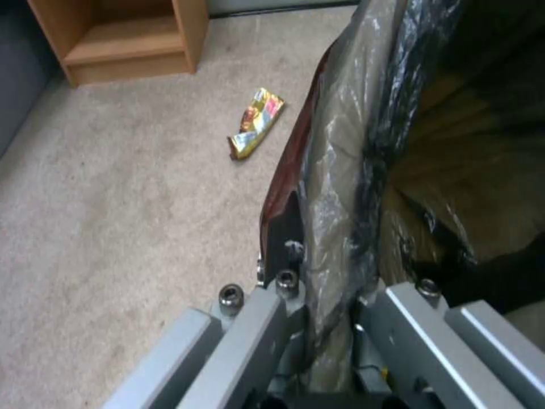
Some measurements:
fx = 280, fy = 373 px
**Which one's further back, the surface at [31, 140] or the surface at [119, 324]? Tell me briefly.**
The more distant is the surface at [31, 140].

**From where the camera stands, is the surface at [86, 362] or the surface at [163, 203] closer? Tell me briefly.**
The surface at [86, 362] sits closer.

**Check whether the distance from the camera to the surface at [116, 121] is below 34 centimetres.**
nope

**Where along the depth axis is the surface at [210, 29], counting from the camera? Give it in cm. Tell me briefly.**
101.0 centimetres or so.

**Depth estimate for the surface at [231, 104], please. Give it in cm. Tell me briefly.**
It's about 75.0 centimetres away.

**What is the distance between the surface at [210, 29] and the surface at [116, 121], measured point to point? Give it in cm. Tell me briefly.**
It's about 44.9 centimetres.

